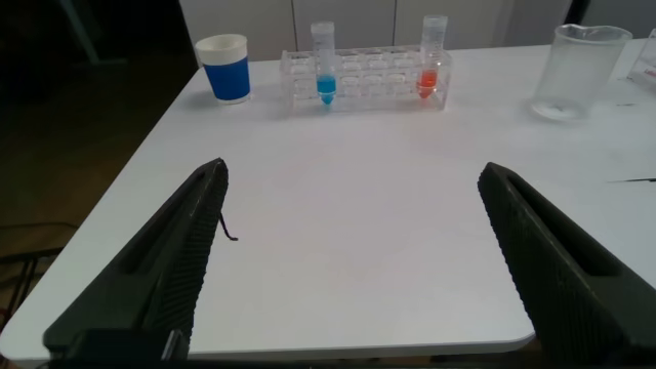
In the real scene, pixel 204,41 and pixel 282,163 are separated by 25.9 cm, point to point.
Pixel 599,181 lies at roughly 35.6 cm from the camera.
Pixel 304,288 appears at a camera distance of 28.0 cm.
